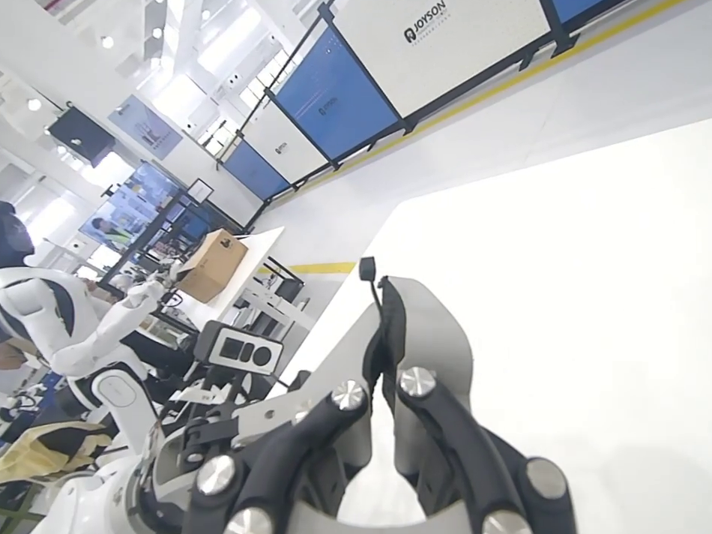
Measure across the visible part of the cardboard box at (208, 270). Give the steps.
True size ≈ 36.7 cm
Endpoints: (190, 295), (234, 236)
Size in pixels = √((234 − 190)² + (295 − 236)²) = 74 px
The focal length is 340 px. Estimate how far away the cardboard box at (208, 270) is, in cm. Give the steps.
Distance from the camera = focal length × true size / size in pixels = 340 × 36.7 / 74 = 168.6 cm
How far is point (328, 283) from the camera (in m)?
2.42
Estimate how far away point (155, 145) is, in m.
3.73
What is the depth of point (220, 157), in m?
4.42
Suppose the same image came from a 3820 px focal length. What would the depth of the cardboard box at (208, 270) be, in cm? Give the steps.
Distance from the camera = focal length × true size / size in pixels = 3820 × 36.7 / 74 = 1894.5 cm
